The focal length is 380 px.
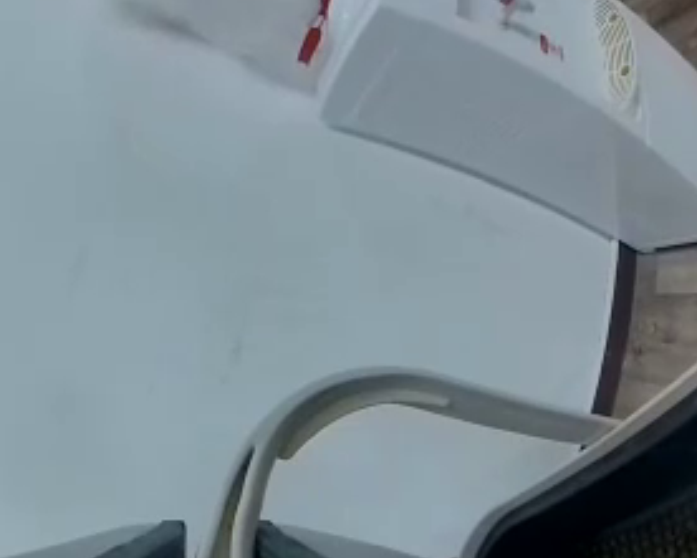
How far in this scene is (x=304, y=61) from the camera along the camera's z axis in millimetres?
576

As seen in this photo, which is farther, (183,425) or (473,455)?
(473,455)

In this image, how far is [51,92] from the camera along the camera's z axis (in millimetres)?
499

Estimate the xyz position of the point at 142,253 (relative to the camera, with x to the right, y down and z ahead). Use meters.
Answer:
(-0.308, -0.047, 0.528)

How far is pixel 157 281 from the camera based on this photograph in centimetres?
53.2

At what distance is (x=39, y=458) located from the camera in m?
0.42

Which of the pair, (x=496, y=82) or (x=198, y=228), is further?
(x=198, y=228)

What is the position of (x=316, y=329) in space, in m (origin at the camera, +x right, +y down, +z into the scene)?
(-0.048, 0.080, 0.615)

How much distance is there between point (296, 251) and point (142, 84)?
1.270ft

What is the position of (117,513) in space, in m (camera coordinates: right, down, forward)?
(-0.350, 0.383, 0.462)

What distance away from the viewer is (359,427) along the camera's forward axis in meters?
0.62

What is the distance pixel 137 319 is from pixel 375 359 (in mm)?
391

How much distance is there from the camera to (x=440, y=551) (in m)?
0.66

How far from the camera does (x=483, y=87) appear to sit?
50.4cm

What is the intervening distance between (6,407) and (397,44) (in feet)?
2.51

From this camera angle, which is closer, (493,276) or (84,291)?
(84,291)

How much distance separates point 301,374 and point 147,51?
2.018 ft

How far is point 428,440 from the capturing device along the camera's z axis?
66.2 centimetres

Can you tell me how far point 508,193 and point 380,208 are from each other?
28.3cm

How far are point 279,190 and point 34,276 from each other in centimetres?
42.2

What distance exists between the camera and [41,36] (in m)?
0.50
